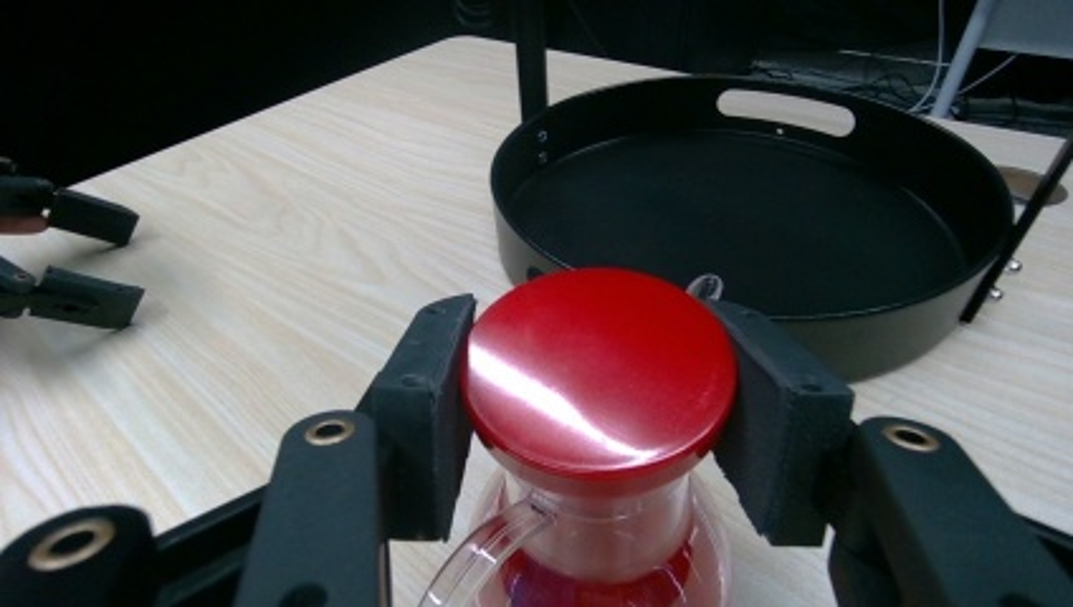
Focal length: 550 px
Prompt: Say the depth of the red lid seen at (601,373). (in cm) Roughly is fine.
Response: About 8 centimetres

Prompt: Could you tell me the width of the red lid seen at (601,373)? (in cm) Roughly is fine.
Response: About 4 centimetres

